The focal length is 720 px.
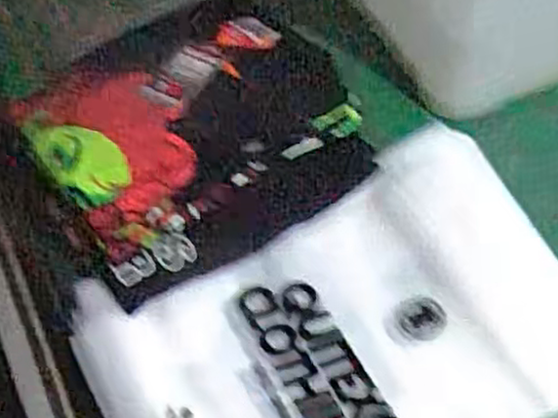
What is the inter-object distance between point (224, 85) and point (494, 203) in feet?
0.90

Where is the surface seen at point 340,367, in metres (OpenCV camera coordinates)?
(0.052, 0.135, 0.602)

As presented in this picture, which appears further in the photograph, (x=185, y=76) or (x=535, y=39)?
(x=535, y=39)

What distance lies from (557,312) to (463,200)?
13.3 cm

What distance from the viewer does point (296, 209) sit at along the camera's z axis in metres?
0.69

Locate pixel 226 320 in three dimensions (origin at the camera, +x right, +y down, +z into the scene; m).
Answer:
(-0.047, 0.099, 0.635)

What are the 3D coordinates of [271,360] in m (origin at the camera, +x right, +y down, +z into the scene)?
(-0.006, 0.131, 0.614)

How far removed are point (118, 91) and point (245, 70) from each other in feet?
0.41

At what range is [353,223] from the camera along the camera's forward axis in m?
0.68

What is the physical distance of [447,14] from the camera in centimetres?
94.0

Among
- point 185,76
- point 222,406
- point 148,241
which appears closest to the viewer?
point 222,406

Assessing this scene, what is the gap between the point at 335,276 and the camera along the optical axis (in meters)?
0.65

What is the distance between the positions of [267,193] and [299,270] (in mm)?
81

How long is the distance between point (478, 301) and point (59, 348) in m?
0.37

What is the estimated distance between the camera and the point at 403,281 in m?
0.65

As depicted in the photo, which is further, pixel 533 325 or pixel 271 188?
pixel 271 188

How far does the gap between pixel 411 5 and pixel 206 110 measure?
372 millimetres

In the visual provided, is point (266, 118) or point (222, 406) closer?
point (222, 406)

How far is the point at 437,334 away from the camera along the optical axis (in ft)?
2.01

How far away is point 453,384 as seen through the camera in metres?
0.58

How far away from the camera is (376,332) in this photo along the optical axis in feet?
2.03

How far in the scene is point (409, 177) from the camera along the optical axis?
0.69 meters

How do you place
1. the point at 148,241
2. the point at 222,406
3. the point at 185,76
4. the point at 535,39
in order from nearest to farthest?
1. the point at 222,406
2. the point at 148,241
3. the point at 185,76
4. the point at 535,39
